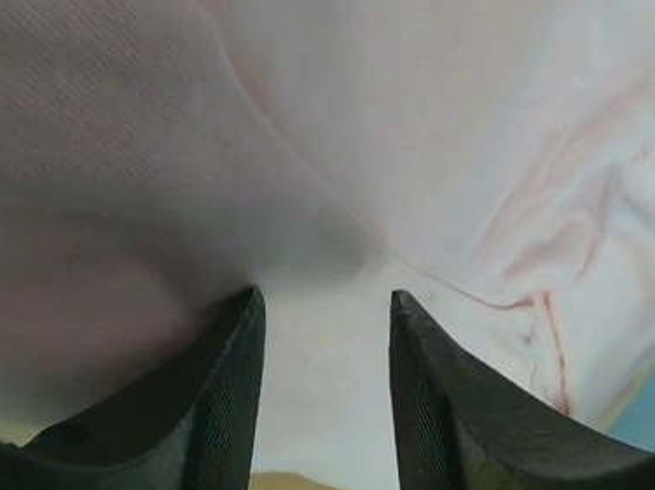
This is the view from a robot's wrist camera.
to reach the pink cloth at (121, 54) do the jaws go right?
No.
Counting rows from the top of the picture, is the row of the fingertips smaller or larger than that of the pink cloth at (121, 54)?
Larger.
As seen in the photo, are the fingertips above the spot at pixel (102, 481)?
Yes.
